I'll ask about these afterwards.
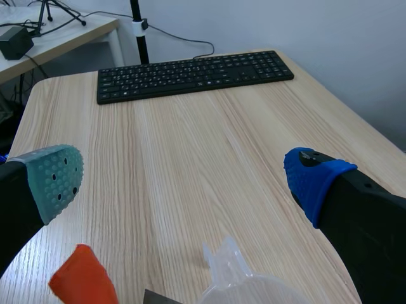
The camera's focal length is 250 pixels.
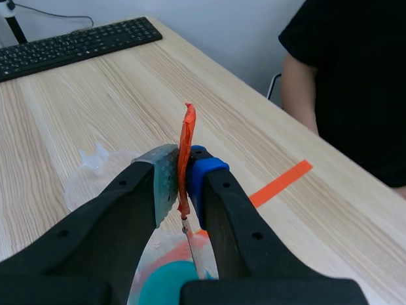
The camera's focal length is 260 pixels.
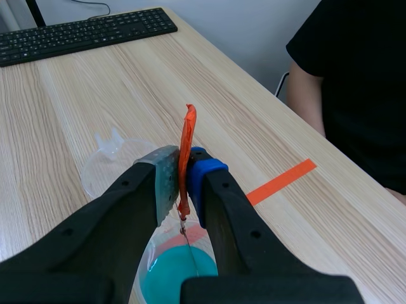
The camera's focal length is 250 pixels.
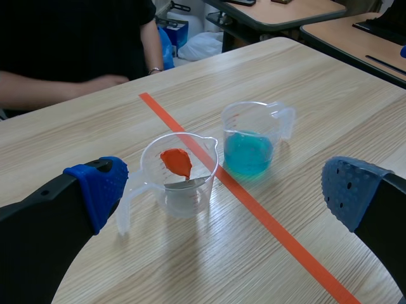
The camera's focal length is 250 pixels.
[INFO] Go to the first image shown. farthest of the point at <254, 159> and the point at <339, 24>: point at <339, 24>
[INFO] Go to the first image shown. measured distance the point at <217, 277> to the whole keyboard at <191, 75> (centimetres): 43.1
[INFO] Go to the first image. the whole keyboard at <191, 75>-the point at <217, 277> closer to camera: point at <217, 277>
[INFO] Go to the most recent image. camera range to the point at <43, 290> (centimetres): 7.1
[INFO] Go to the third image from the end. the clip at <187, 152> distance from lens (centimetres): 11.6
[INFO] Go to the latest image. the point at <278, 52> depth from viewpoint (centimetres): 71.9
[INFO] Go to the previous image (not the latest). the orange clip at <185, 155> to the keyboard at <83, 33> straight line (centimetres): 63.1
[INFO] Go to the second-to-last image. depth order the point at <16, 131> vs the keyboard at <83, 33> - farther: keyboard at <83, 33>
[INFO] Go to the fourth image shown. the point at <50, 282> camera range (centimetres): 7.3
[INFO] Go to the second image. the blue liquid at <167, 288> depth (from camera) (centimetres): 26.6
